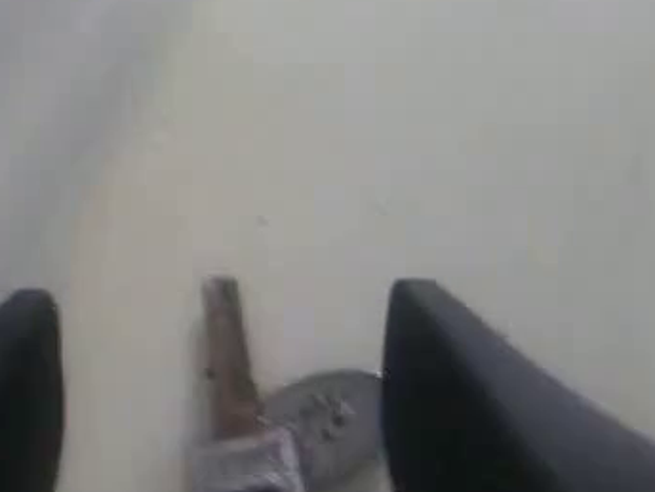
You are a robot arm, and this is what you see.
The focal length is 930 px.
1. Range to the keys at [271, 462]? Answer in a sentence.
The range from the camera to the keys at [271, 462] is 8.3 in.
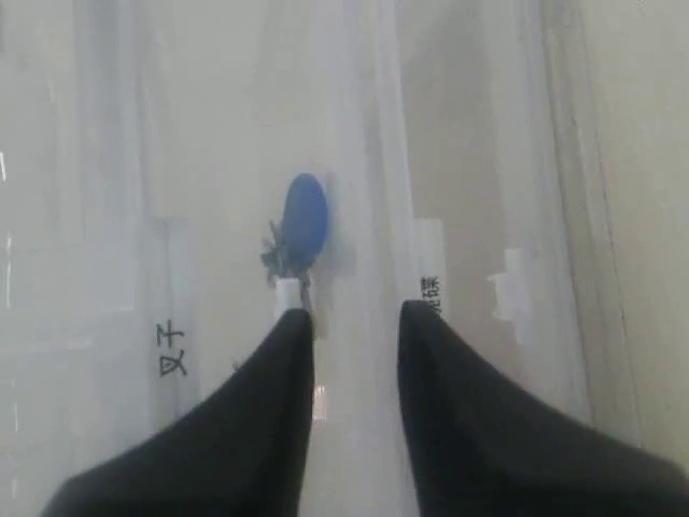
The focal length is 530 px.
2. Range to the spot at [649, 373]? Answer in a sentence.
The range from the camera to the spot at [649, 373] is 6.2 in.
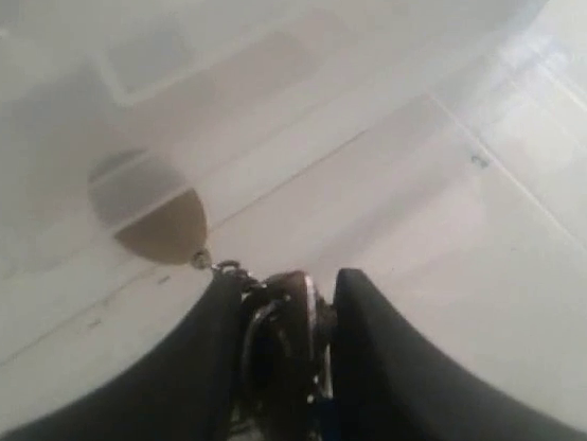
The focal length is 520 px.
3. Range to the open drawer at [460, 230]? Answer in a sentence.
The range from the camera to the open drawer at [460, 230] is 8.9 in.
